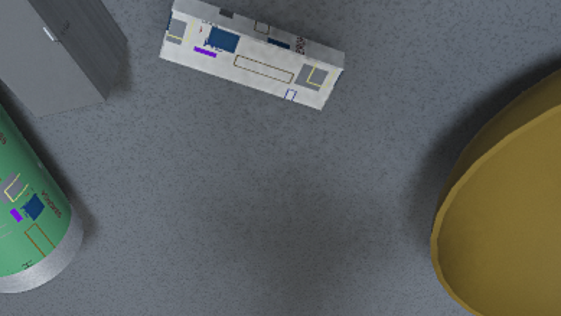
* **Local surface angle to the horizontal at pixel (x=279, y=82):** 0 deg
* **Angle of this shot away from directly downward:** 48 deg
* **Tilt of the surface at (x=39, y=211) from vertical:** 17 deg
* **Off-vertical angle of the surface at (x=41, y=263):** 46 deg
